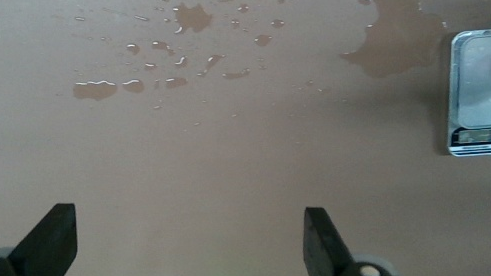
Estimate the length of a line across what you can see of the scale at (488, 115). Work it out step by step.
Actual span ≈ 20.1 cm
Edges: (489, 29), (489, 153)
Apparent span = 153 - 29 = 124 px
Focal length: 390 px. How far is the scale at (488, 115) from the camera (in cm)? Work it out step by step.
Distance = focal length × actual span / apparent span = 390 × 20.1 / 124 = 63.2 cm
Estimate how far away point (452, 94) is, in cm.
59.6
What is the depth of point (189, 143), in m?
0.647
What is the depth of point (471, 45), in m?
0.574
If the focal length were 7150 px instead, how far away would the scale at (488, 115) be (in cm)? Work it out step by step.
Distance = focal length × actual span / apparent span = 7150 × 20.1 / 124 = 1159.0 cm
